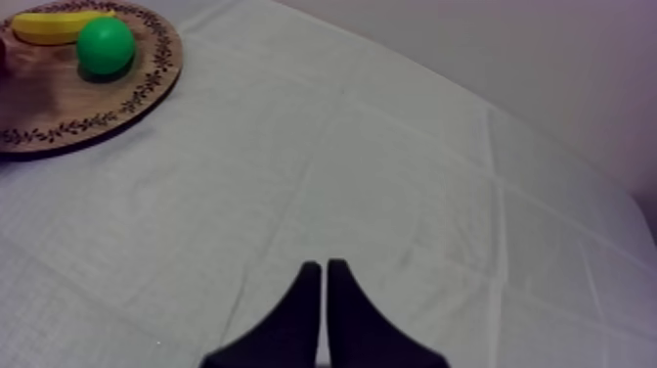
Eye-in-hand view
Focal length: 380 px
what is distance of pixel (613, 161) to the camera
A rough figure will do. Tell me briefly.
Approximately 58 cm.
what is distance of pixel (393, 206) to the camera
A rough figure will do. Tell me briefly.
Approximately 37 cm.
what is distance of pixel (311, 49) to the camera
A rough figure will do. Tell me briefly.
Approximately 53 cm.
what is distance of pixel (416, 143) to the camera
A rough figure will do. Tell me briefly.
Approximately 45 cm.
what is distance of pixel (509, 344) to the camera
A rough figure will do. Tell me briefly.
Approximately 29 cm.
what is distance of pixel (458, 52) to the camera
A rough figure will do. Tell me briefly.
Approximately 57 cm.
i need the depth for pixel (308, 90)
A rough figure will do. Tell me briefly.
46 cm or so.
